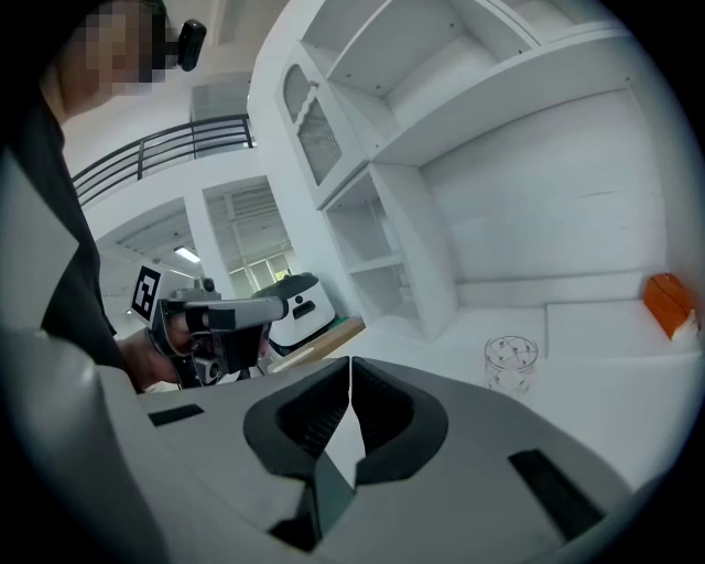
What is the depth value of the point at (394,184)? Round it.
39 cm
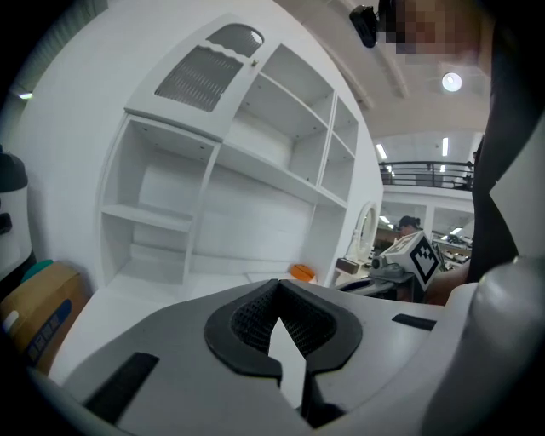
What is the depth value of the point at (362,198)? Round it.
134 cm
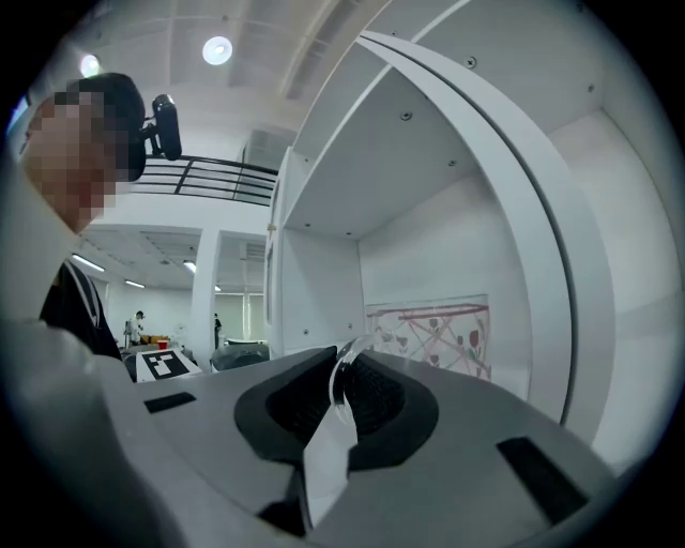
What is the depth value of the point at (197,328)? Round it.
128 cm
